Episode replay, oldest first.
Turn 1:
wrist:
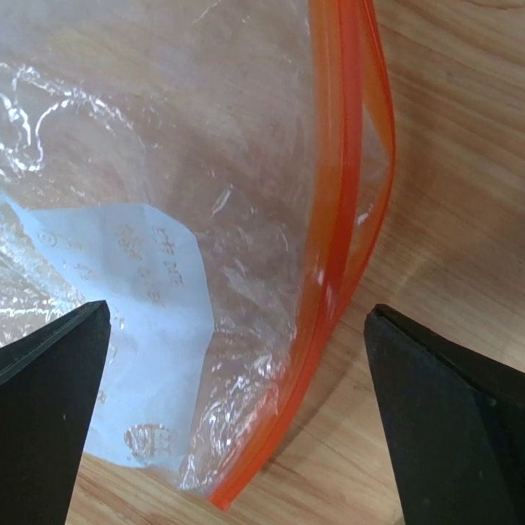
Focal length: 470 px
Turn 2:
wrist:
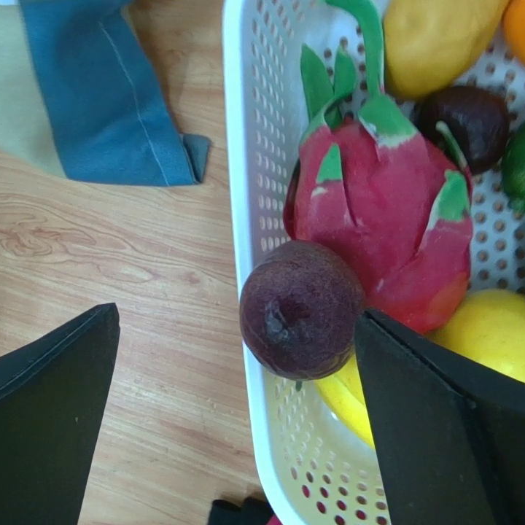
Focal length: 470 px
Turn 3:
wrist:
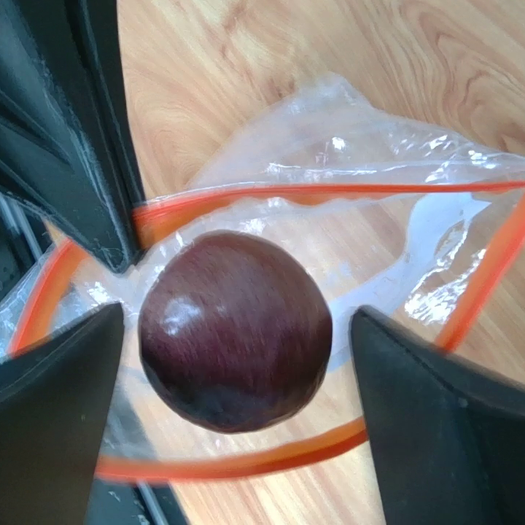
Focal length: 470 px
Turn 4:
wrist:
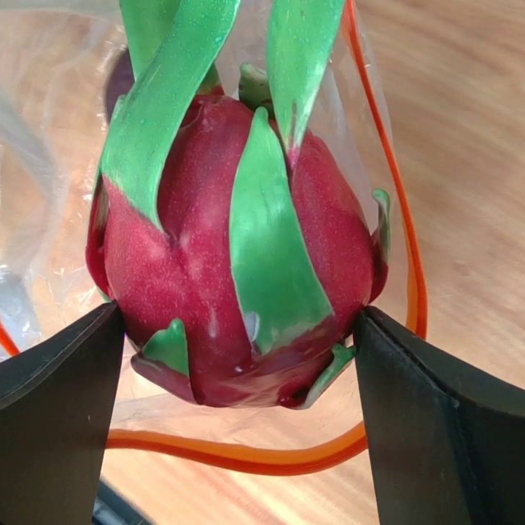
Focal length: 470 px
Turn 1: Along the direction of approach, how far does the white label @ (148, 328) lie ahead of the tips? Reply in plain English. About 2.5 cm.
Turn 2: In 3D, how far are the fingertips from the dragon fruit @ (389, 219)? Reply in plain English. Close to 10.1 cm.
